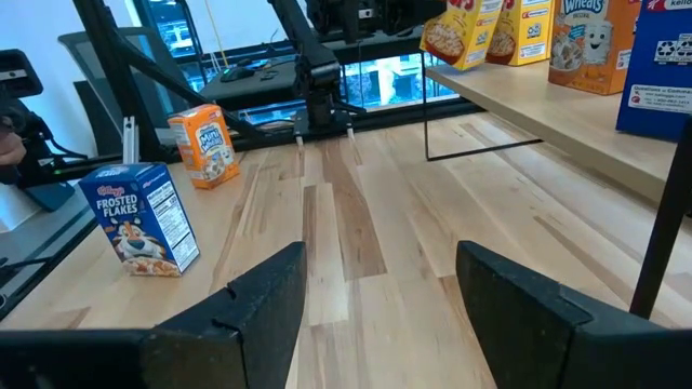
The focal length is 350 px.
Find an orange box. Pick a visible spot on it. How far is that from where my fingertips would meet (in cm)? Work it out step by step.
Where the fingertips would meet: at (387, 254), depth ≈ 10.9 cm
Orange box: at (198, 124), depth ≈ 55.4 cm
Forward = object depth − fingertip depth = 55.4 − 10.9 = 44.5 cm
Right of the fingertips ≈ -25.6 cm
Down from the fingertips ≈ -12.9 cm
Straight-line distance = √(forward² + right² + down²) = √(44.5² + (-25.6)² + (-12.9)²) = 52.9 cm
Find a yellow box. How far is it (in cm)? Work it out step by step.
Location: (457, 32)
Edge pixels: (432, 19), (491, 38)
Size in the image = √((491 − 432)² + (38 − 19)²) = 62 px
Actual size ≈ 7.4 cm
Distance from the camera = focal length × actual size ÷ size in the image = 350 × 7.4 ÷ 62 = 41.8 cm
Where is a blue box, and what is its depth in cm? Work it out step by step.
Location: (131, 193)
Edge pixels: (117, 165), (174, 275)
Size in the image = √((174 − 117)² + (275 − 165)²) = 124 px
Actual size ≈ 13.1 cm
Distance from the camera = focal length × actual size ÷ size in the image = 350 × 13.1 ÷ 124 = 37.0 cm
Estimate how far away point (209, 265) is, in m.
0.404
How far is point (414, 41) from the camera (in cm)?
109.0
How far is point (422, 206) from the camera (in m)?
0.454
